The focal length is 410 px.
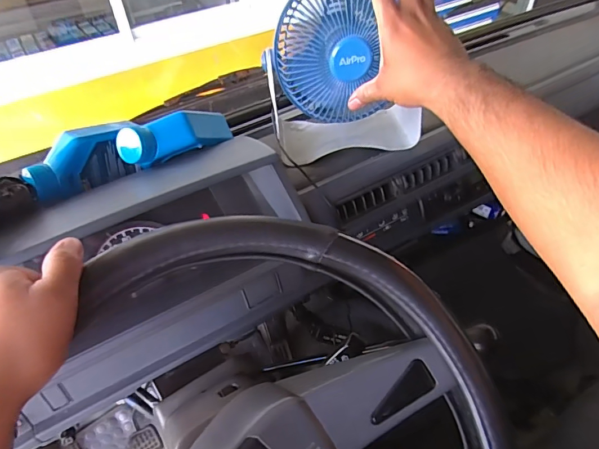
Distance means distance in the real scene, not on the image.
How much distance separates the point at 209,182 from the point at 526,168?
0.305m

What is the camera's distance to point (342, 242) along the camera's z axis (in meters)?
0.332

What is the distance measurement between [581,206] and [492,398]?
0.518 feet

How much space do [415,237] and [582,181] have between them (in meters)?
0.384

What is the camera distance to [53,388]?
450 millimetres

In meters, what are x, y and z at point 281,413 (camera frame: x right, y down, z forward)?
(-0.014, 0.146, 0.305)

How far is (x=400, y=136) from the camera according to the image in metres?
0.586

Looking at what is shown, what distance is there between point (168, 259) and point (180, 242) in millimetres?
15

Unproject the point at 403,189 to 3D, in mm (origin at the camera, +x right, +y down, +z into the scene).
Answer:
(138, -45, 565)

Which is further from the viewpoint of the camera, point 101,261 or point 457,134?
point 457,134

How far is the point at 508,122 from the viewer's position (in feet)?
1.126

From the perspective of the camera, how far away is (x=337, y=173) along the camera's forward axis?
561 mm

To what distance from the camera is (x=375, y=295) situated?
1.129ft

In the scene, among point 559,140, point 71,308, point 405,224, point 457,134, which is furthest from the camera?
point 405,224

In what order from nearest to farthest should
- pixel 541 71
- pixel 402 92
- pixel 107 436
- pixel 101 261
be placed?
1. pixel 101 261
2. pixel 402 92
3. pixel 107 436
4. pixel 541 71

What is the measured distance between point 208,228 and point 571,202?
0.817 ft

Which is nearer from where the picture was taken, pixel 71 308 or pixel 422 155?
pixel 71 308

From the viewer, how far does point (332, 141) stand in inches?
23.59

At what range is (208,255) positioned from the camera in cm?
31.0

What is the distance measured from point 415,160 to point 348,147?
3.61 inches

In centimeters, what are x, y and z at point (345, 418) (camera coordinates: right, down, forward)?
(3.6, 15.3, 31.2)

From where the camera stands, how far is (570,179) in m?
0.286
